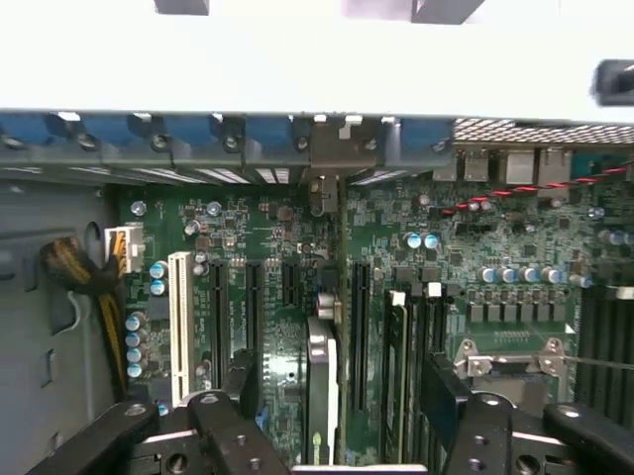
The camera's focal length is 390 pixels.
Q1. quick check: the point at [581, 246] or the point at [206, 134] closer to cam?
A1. point at [206, 134]

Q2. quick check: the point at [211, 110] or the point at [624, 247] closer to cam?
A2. point at [211, 110]

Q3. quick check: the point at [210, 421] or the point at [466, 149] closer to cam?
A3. point at [210, 421]

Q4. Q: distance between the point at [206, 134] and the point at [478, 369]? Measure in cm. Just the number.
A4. 21.5

